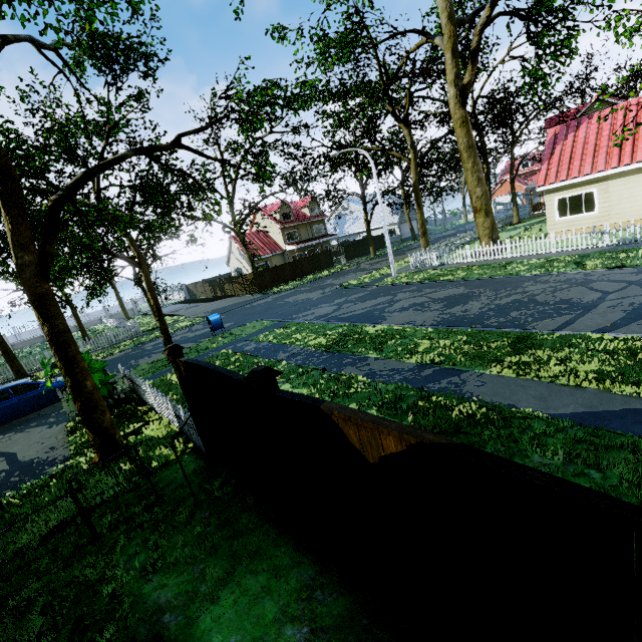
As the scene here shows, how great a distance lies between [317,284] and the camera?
29.1 m

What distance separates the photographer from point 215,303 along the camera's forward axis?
115ft

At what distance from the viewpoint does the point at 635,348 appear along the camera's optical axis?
6805mm

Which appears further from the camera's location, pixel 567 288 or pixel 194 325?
pixel 194 325

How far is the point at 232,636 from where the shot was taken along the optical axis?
129 inches

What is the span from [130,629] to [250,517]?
5.44 feet

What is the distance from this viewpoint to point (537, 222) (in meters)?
30.4

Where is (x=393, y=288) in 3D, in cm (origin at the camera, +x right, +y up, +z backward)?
(435, 195, -1920)

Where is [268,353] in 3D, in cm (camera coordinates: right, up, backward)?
(-209, -129, -1271)

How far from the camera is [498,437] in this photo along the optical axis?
5234 mm

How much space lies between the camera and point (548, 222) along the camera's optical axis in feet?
67.0

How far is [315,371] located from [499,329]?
574 centimetres

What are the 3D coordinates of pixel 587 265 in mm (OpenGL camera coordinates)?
(11019, 2303, -13281)

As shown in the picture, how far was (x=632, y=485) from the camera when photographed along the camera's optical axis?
3916 mm

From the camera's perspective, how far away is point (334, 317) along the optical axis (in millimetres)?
16094

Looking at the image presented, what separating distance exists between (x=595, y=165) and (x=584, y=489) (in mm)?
23731

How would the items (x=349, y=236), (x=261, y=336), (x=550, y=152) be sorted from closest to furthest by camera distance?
(x=261, y=336) < (x=550, y=152) < (x=349, y=236)

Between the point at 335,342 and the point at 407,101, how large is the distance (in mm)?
24810

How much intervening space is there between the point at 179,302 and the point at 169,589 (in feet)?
158

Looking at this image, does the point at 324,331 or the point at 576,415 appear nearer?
the point at 576,415

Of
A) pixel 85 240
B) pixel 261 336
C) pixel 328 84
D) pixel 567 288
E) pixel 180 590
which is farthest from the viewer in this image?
pixel 328 84

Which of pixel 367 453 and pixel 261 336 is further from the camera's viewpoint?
pixel 261 336

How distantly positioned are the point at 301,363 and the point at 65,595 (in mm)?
7037
